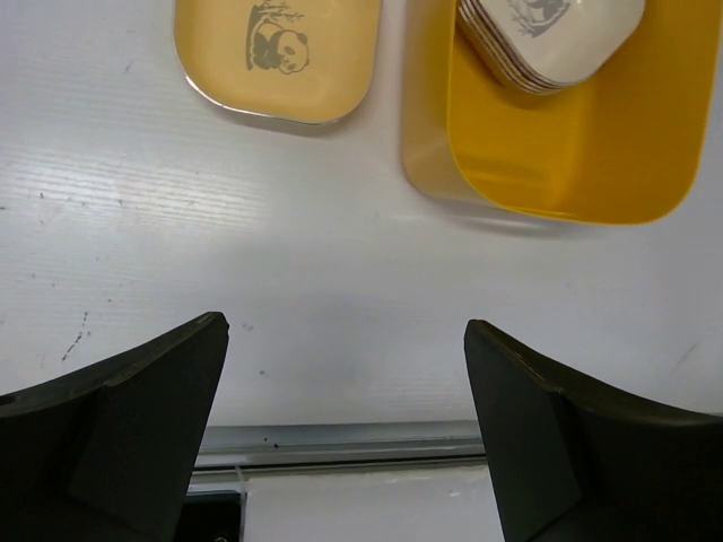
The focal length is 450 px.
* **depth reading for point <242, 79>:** 0.338 m
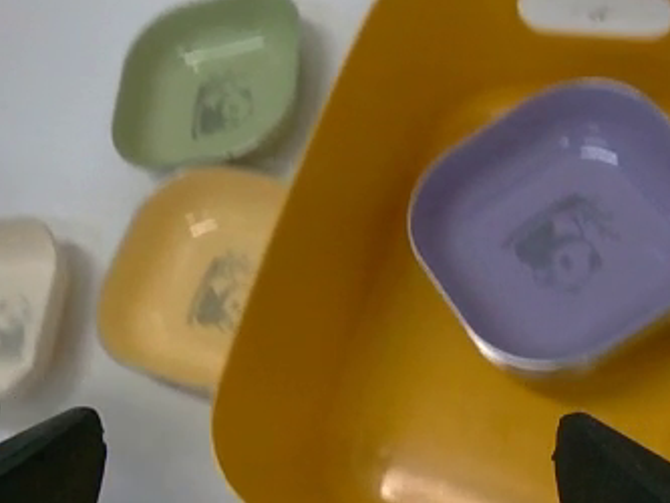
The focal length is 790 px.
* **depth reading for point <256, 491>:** 0.346 m
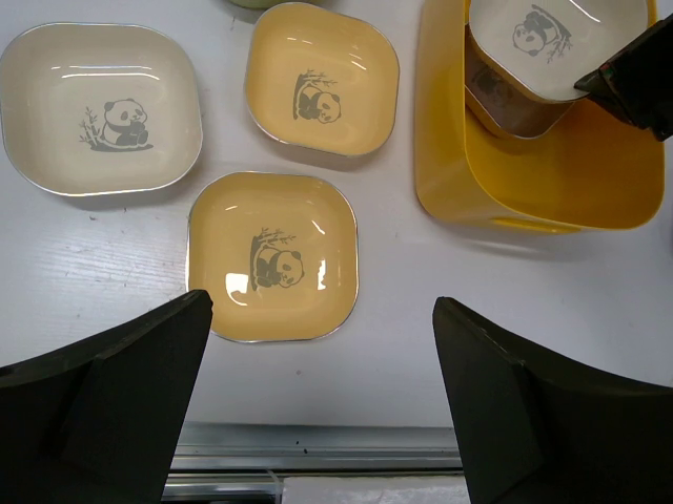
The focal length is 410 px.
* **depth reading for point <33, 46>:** 0.327 m
